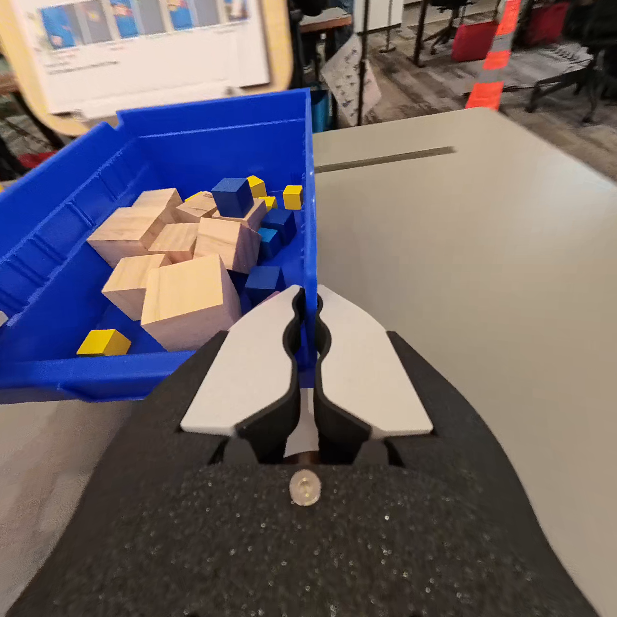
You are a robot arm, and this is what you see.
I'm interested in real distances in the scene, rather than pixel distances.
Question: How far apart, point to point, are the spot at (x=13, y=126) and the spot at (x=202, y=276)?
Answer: about 373.4 cm

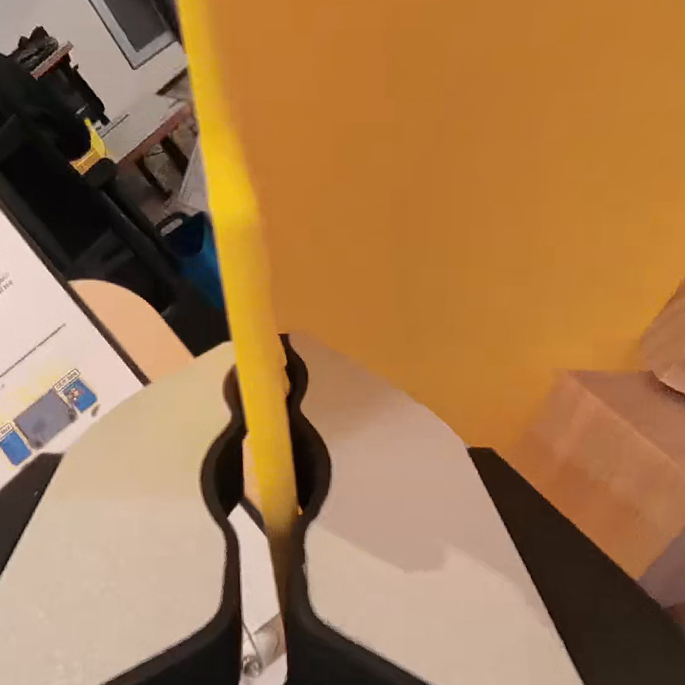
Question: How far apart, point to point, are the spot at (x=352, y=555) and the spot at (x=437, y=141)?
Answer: about 12.2 cm

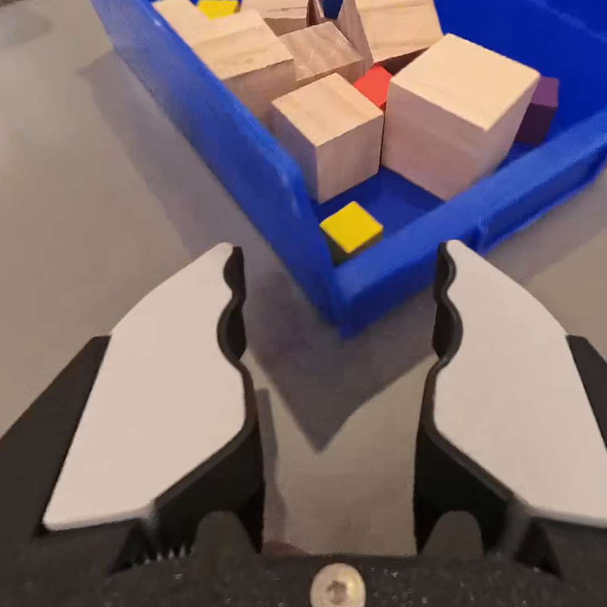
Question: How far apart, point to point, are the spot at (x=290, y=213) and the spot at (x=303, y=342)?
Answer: about 7.3 cm

